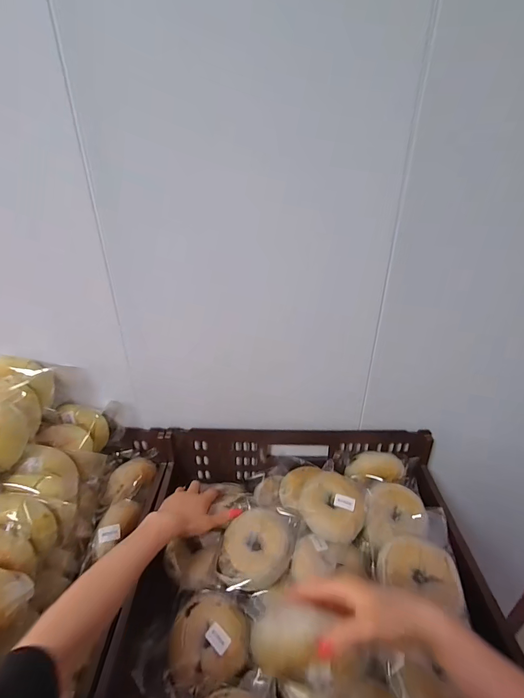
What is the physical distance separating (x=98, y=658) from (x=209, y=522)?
0.194 metres

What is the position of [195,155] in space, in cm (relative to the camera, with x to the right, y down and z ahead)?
(-10.3, -29.9, 53.6)

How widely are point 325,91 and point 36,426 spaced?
68.5cm

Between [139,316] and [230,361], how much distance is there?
0.179m

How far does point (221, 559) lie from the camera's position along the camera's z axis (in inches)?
19.65

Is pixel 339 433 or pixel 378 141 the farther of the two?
pixel 339 433

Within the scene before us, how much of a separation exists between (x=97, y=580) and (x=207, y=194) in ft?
1.771

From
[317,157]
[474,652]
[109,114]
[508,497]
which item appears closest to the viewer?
[474,652]

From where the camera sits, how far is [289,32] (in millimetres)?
496

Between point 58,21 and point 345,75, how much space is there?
0.381m

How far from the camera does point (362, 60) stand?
0.512 metres

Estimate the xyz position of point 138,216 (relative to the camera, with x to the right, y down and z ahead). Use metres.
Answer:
(-0.184, -0.199, 0.519)

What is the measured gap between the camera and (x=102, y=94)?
42.6cm

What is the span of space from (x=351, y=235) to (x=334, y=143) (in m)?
0.148

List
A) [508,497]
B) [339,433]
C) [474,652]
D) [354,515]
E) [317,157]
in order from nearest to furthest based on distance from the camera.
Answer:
[474,652], [354,515], [317,157], [339,433], [508,497]

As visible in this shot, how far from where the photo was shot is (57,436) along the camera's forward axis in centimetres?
54.0

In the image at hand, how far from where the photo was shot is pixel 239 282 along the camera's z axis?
628 mm

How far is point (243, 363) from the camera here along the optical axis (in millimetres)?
647

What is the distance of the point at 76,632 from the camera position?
318 mm

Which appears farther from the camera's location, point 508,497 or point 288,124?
point 508,497

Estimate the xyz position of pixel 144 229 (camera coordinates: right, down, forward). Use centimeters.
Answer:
(-18.0, -18.2, 53.0)

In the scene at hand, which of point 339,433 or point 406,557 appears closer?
point 406,557

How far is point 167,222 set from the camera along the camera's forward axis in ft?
1.803
